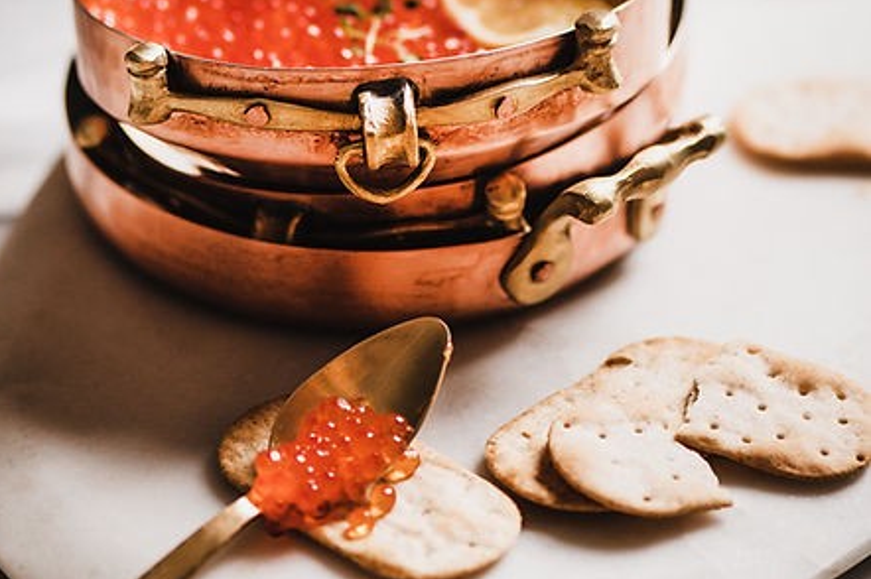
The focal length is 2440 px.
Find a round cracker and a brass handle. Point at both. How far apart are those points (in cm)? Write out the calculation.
Round cracker: at (412, 526), depth ≈ 45.7 cm
Brass handle: at (377, 107), depth ≈ 46.6 cm
Gap across the image ≈ 7.8 cm
Depth gap = 46.6 - 45.7 = 0.9 cm
Distance = sqrt(gap across the image^2 + depth gap^2) = sqrt(7.8^2 + 0.9^2) = 7.9 cm
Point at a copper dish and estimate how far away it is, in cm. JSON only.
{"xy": [375, 154], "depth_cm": 46.6}
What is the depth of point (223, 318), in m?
0.516
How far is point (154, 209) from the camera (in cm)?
51.0
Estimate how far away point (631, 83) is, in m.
0.509
